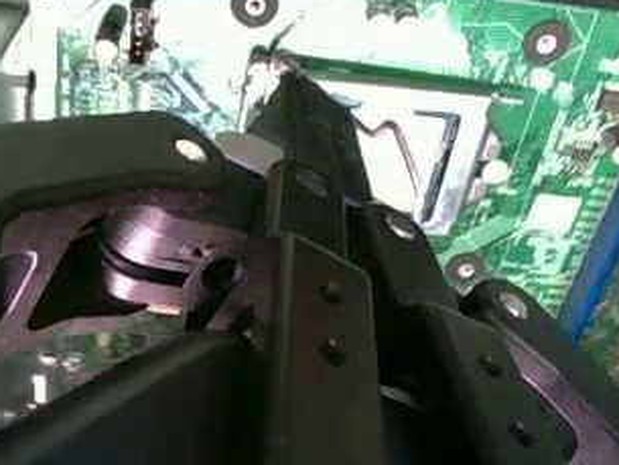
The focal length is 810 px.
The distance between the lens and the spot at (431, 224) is 237 mm.
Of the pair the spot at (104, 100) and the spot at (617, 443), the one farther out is the spot at (104, 100).
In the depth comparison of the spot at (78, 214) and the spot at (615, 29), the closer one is the spot at (78, 214).
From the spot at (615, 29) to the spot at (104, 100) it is 134 mm.
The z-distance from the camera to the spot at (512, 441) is 88 mm.
